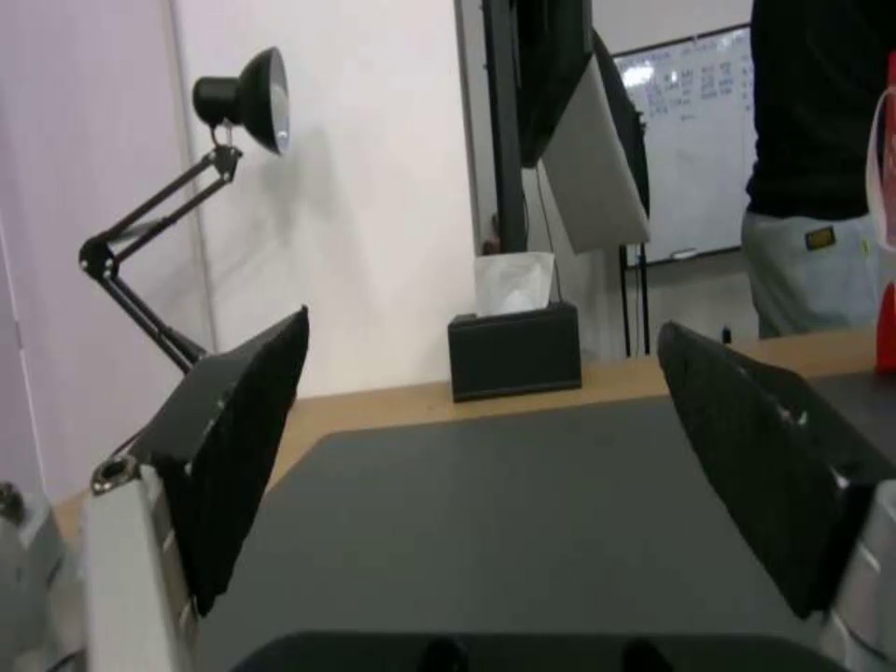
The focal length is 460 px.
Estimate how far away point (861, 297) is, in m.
0.99
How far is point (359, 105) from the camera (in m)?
0.86
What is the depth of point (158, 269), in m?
0.89
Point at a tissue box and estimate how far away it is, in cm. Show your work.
Position in the image: (521, 353)
Edge pixels: (450, 359), (578, 344)
Span in the image = √((578 - 450)² + (359 - 344)²) = 129 px
Actual span ≈ 19.7 cm
Distance = focal length · actual span / span in the image = 460 · 19.7 / 129 = 70.2 cm
